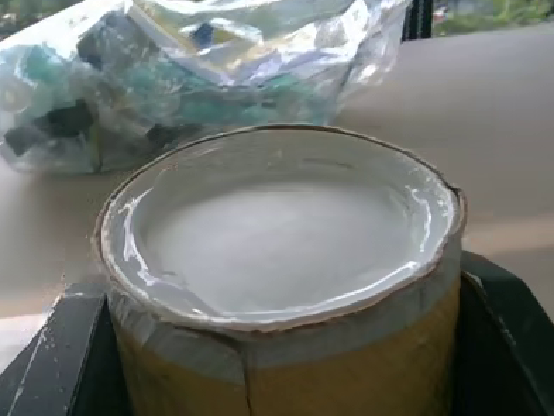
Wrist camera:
> how far is it the surface at x=27, y=384 to the surface at x=54, y=389
[cm]
0.4
> How much is the distance from the surface at x=171, y=322 to the surface at x=109, y=253 (cm)?
1.9
> From this vantage point, how far off is the surface at x=257, y=378 (cm)?
6.0
> Depth-wise, which is further back, the surface at x=127, y=202 or the surface at x=54, y=389?
surface at x=127, y=202
> For this image, determine the depth of the surface at x=62, y=384. [cm]
6.1
> How far does the camera sit from the surface at x=109, y=253 (cm)?
7.5
> Can you tell how far the surface at x=27, y=384 is from the camera (cm)?
6.1
> Can you tell how far the surface at x=171, y=322 is from the camera (cm)?
6.2
